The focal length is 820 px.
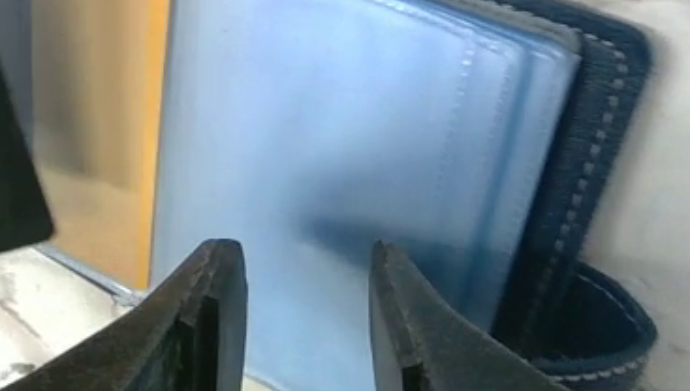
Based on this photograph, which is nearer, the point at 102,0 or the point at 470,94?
the point at 470,94

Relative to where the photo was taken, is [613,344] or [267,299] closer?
[613,344]

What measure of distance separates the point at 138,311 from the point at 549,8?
76 millimetres

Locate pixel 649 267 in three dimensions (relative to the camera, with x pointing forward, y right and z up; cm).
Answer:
(13.6, 5.0, -1.2)

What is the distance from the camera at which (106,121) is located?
0.178 metres

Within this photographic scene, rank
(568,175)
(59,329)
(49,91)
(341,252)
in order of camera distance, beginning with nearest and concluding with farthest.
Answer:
(568,175) < (341,252) < (49,91) < (59,329)

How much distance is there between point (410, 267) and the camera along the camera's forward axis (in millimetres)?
127

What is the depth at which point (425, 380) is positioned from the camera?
85 millimetres

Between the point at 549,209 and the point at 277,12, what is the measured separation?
2.32 inches

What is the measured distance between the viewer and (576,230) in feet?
0.443

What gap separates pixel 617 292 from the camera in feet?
0.456

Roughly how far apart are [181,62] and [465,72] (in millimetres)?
61

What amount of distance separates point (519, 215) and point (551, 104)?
20 mm

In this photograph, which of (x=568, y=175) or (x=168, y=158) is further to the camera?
(x=168, y=158)

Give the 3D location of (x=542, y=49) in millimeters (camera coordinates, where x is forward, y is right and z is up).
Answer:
(124, 30, 22)

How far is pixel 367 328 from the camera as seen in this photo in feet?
0.538

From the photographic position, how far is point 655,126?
0.417 feet

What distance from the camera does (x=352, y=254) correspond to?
15.7cm

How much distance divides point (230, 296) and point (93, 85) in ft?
0.225

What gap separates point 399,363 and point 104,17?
108 mm

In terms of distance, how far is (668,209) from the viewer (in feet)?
0.430

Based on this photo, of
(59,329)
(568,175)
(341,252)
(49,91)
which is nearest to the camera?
(568,175)

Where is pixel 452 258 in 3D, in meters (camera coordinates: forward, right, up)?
(0.145, 0.019, -0.011)
